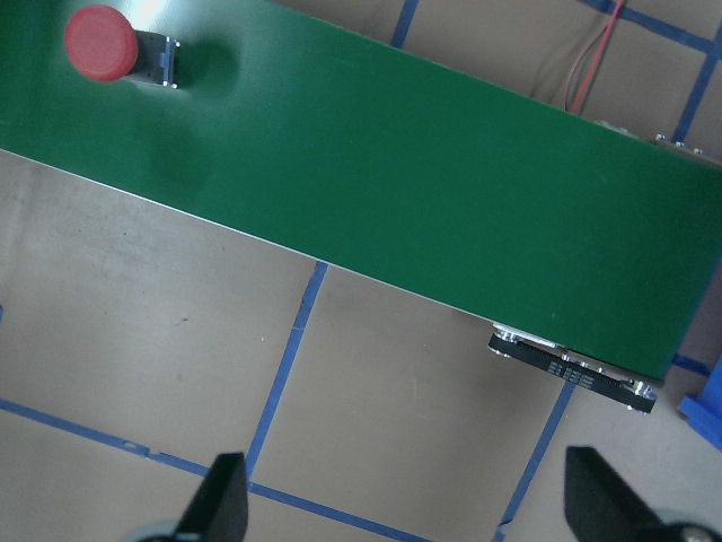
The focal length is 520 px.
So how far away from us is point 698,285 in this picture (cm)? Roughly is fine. Approx. 37 centimetres.
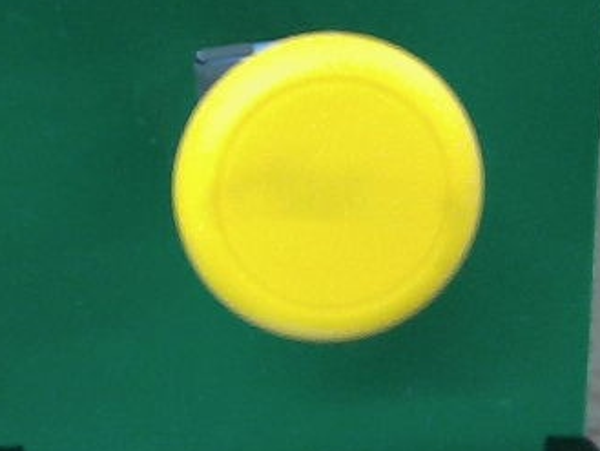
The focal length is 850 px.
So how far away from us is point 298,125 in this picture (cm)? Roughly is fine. Approx. 14 centimetres.
